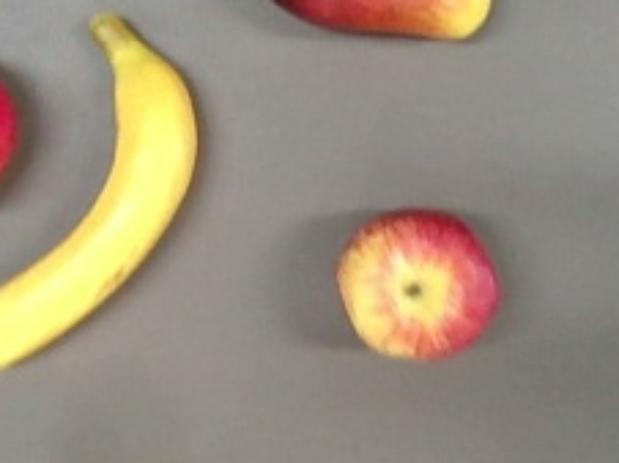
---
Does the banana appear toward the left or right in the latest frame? left
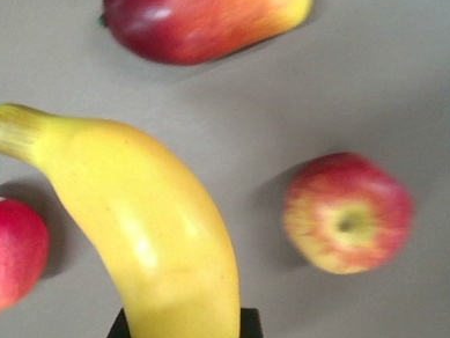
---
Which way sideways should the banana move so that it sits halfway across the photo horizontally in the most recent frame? right
